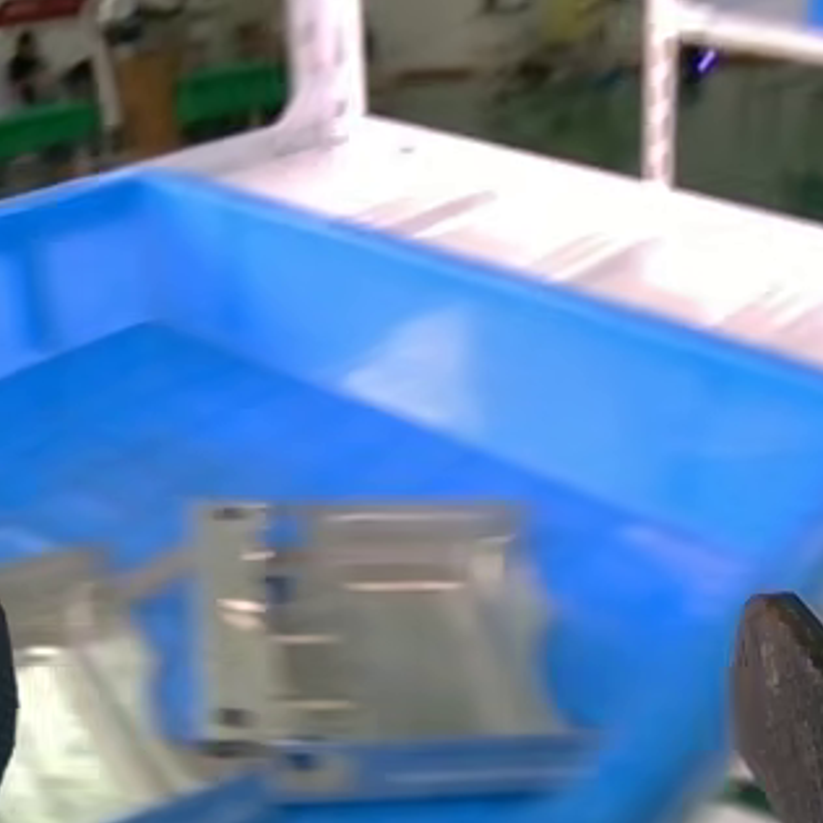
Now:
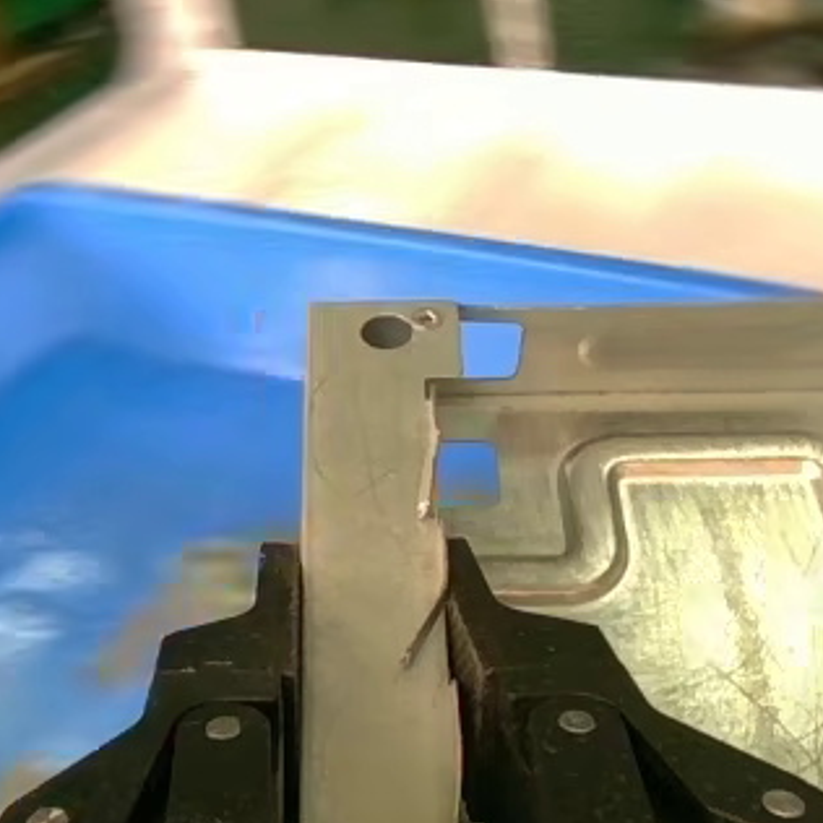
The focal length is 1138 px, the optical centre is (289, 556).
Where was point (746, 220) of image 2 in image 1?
out of view
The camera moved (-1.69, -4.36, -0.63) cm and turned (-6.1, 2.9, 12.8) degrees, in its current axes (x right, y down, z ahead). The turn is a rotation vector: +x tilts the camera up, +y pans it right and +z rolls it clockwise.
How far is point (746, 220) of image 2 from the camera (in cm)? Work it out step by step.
Same point in image 1: out of view, so can't triangulate
Depth ≈ 46.0 cm
